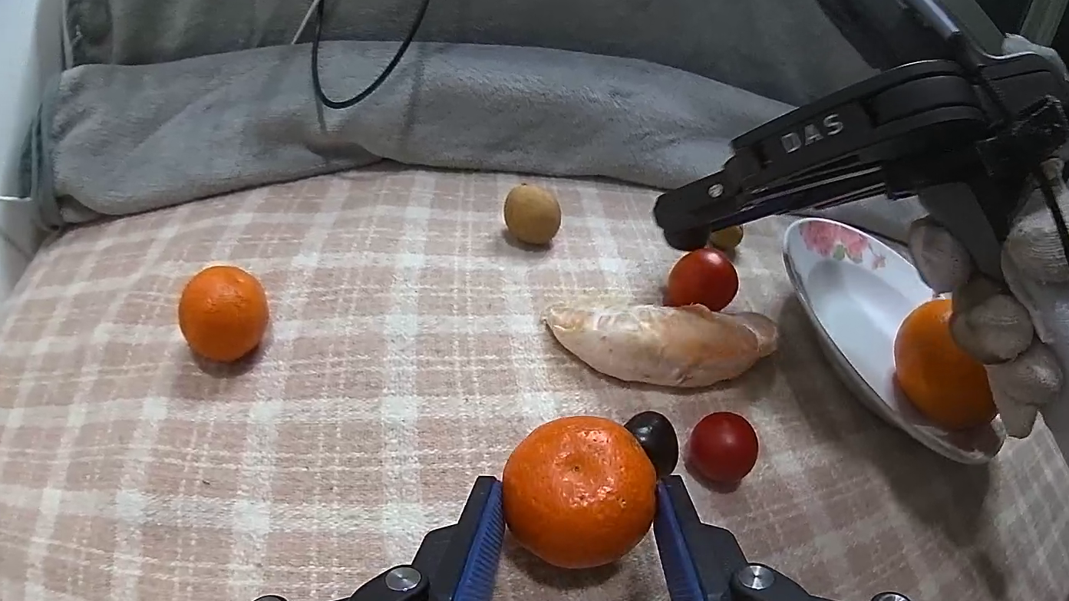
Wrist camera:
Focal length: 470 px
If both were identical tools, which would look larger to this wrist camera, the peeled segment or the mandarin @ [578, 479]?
the mandarin

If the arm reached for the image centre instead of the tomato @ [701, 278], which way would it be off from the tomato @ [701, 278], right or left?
left

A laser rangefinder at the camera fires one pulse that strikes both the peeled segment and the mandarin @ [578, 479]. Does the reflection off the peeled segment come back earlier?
no

